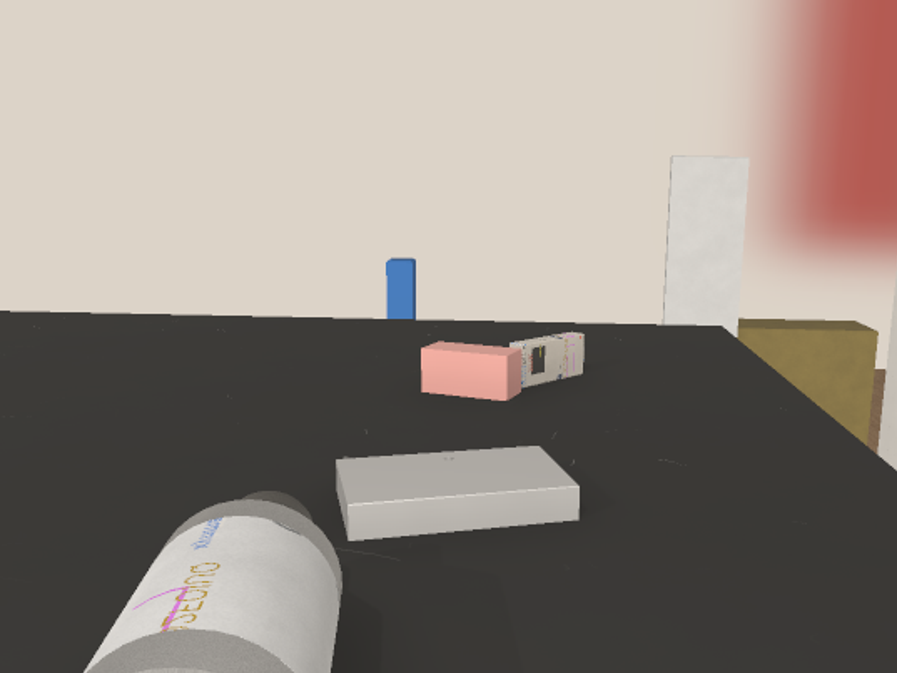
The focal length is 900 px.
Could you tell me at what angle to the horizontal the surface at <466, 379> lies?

90°.

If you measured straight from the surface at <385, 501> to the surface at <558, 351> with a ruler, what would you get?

0.305 m.

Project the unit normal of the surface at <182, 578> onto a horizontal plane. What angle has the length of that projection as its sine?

13°.

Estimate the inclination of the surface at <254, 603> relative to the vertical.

63°.

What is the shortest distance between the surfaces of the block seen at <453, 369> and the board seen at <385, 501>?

0.149 m.

